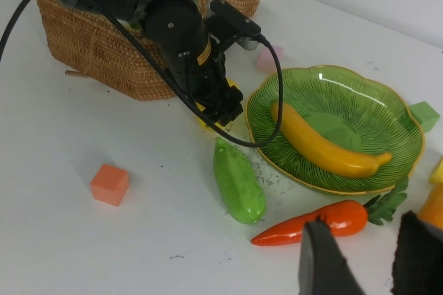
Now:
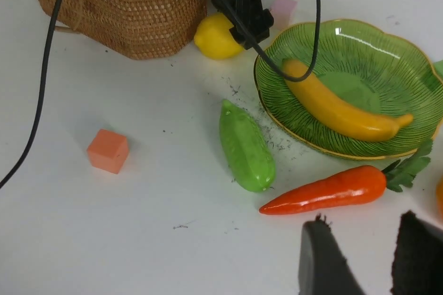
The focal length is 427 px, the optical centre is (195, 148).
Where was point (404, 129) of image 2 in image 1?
[384, 167]
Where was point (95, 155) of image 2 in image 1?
[97, 188]
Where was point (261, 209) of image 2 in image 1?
[252, 240]
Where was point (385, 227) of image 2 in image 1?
[367, 258]
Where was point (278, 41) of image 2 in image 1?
[267, 84]
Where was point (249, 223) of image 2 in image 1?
[241, 253]
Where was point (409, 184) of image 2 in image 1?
[389, 218]
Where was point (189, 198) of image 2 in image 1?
[185, 230]
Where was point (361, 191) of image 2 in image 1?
[345, 224]
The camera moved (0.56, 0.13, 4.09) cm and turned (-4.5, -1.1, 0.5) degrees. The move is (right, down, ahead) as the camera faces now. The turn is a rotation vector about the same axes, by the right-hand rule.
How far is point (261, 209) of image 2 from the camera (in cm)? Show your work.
Match in image 1: (252, 240)
Lens distortion: small
Corrected for the turn = (252, 240) rotated by (4.5, 1.1, -0.5) degrees = (260, 205)
Parallax in y = 205 - 209 = -4 px, too small to triangulate
Depth by eye ≈ 48.9 cm
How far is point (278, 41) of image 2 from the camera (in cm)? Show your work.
Match in image 1: (267, 84)
Lens distortion: small
Corrected for the turn = (267, 84) rotated by (4.5, 1.1, -0.5) degrees = (276, 48)
Parallax in y = 48 - 41 = 7 px, too small to triangulate
Depth by eye ≈ 61.5 cm
